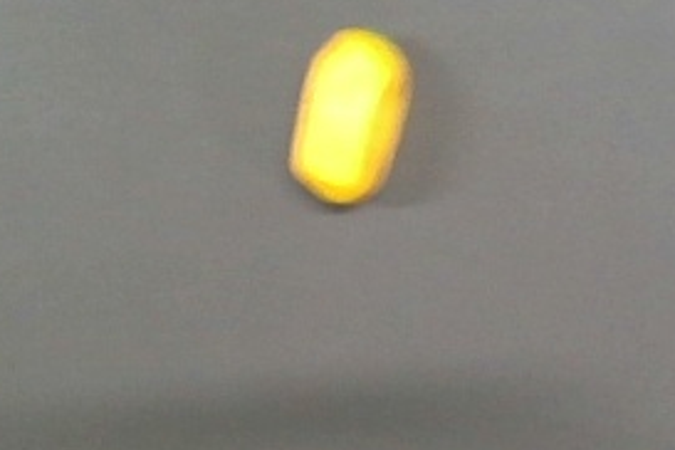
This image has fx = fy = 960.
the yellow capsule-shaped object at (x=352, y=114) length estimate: 3.4 in
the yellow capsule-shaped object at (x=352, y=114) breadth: 2.0 in
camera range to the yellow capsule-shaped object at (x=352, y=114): 17.5 in
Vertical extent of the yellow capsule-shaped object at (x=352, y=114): 1.7 in
